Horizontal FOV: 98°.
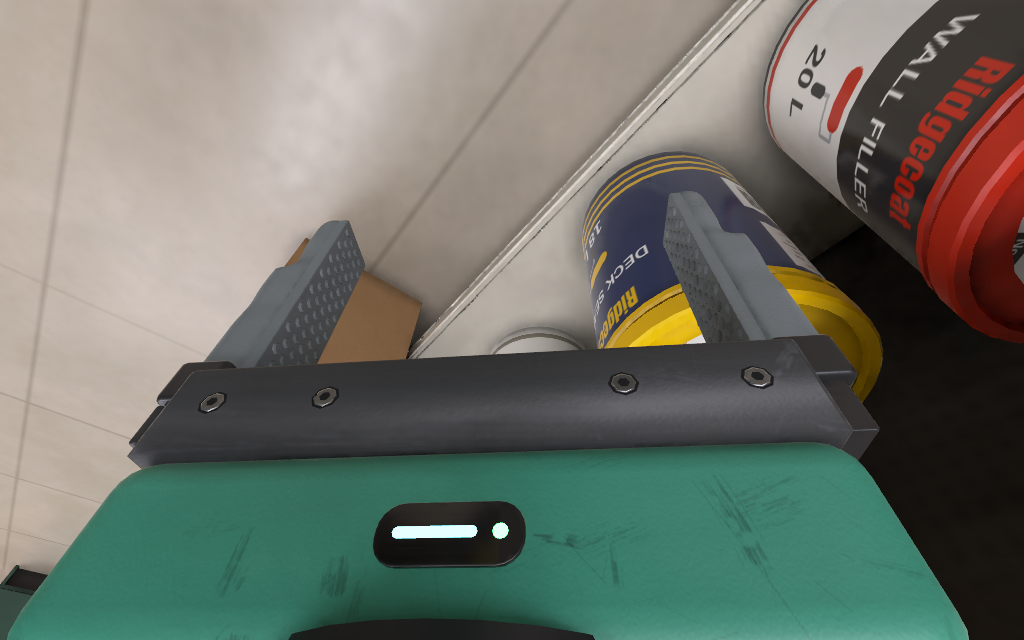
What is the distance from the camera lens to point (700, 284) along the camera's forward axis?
12.2 centimetres

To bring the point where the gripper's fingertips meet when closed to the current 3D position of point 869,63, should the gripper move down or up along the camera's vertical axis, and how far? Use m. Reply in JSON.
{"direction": "up", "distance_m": 0.215}

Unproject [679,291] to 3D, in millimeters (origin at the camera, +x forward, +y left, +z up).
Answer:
(445, -166, 28)

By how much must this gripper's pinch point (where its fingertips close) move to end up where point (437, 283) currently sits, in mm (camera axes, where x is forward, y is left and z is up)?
(917, 177, 56)

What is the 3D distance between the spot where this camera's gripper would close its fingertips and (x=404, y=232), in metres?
0.88

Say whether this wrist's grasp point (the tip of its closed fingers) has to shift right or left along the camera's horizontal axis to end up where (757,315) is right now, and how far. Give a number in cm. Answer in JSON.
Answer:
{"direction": "right", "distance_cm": 5.6}

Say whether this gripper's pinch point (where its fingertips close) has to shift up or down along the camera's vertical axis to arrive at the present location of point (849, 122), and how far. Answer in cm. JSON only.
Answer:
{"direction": "up", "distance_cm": 16.7}

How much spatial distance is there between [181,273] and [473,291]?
29.63 inches

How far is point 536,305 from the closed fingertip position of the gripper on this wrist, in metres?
0.74

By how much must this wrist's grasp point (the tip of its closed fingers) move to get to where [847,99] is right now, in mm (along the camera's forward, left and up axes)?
(293, -341, 191)

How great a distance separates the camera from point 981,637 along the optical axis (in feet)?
1.45

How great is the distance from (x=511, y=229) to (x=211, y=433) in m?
0.93

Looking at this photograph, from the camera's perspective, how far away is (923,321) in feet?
2.04

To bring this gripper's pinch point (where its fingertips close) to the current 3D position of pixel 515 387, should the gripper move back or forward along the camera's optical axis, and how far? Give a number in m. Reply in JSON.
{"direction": "back", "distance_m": 0.087}

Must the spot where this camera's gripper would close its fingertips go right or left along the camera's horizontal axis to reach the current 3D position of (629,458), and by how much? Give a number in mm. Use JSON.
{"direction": "right", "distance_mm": 18}

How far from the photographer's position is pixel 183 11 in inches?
29.04

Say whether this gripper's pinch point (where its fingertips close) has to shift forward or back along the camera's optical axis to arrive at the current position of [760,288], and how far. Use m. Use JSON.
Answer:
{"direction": "back", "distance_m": 0.056}

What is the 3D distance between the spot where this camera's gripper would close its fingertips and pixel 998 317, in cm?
48.0

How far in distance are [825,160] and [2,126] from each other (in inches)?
55.19

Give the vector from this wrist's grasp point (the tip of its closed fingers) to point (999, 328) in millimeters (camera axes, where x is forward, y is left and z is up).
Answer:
(225, -421, -39)
